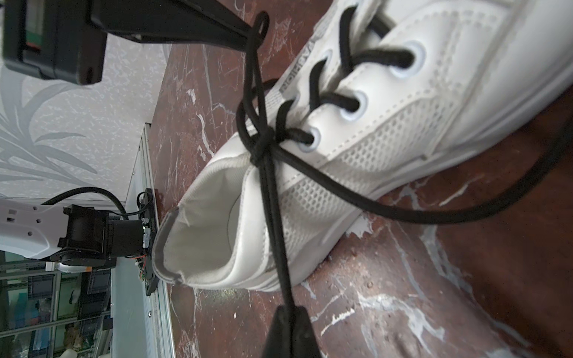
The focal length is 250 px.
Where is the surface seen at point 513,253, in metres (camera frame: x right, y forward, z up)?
(0.083, 0.092, -0.025)

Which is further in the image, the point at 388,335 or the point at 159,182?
the point at 159,182

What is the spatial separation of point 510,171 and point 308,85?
8.3 centimetres

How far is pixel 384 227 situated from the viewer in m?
0.131

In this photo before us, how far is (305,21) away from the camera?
0.638 ft

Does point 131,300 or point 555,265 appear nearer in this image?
point 555,265

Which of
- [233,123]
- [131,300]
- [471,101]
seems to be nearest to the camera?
[471,101]

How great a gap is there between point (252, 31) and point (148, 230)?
446 millimetres

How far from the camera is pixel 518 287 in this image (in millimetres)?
90

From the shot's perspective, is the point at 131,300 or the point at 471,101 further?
the point at 131,300

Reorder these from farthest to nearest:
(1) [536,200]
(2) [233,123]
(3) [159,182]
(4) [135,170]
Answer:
1. (4) [135,170]
2. (3) [159,182]
3. (2) [233,123]
4. (1) [536,200]

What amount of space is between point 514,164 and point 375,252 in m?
0.070

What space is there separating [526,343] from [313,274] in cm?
10.2

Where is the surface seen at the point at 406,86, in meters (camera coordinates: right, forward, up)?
(0.034, 0.071, 0.025)

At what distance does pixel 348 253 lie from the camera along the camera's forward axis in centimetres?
14.7

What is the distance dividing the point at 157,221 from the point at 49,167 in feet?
1.356

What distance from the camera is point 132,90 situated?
0.615 m

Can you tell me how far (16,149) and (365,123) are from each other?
84.0 centimetres

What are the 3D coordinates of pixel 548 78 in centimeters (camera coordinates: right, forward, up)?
(7.1, 6.7, 2.6)

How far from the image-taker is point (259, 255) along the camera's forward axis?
0.333 ft

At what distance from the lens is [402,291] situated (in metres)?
0.121

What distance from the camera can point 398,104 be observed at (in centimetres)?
7.2

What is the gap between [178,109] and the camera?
0.449 metres
